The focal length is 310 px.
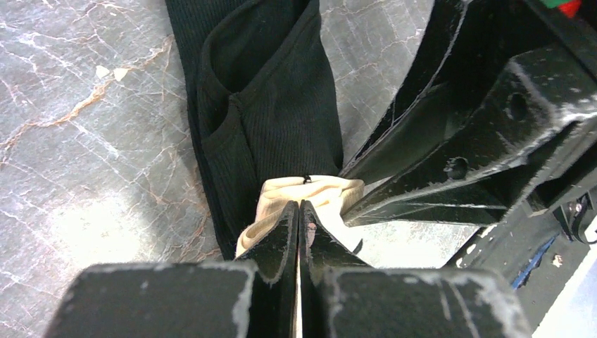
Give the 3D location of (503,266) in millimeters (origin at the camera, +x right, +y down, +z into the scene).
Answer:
(172, 83, 259)

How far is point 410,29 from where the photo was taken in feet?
0.717

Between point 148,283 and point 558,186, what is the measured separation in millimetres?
151

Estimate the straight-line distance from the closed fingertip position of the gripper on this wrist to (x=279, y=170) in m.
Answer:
0.025

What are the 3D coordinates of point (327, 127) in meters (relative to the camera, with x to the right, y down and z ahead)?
(0.014, -0.026, 0.182)

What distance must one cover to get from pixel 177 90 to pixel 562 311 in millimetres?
387

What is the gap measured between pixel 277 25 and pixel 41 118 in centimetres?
12.2

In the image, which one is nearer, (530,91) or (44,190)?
(530,91)

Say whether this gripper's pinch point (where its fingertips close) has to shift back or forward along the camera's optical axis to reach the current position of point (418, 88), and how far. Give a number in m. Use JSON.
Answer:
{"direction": "back", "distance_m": 0.020}

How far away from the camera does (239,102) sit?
0.154 meters

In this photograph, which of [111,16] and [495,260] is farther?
[495,260]

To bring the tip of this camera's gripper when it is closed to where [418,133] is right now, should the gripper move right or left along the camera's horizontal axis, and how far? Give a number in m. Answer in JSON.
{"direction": "right", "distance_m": 0.056}

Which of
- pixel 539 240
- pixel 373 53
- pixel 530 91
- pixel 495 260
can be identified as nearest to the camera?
pixel 530 91

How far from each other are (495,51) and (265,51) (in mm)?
112

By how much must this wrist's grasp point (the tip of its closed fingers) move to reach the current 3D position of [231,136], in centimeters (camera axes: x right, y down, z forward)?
(-3.4, -3.5, 0.1)

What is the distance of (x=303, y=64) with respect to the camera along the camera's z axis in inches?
6.96

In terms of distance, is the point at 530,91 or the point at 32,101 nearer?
the point at 530,91

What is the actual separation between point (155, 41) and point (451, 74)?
135 millimetres

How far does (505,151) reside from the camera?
0.293 ft

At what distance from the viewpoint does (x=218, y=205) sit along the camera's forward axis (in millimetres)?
154

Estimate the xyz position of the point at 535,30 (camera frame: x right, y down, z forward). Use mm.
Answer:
(65, -39, 85)

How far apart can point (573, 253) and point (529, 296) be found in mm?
80

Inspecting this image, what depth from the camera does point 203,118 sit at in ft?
0.488

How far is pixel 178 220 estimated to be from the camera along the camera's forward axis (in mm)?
151

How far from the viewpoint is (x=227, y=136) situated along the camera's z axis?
15.0 cm

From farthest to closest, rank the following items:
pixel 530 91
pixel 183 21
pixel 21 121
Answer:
pixel 183 21, pixel 21 121, pixel 530 91

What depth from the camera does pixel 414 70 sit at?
0.429 ft
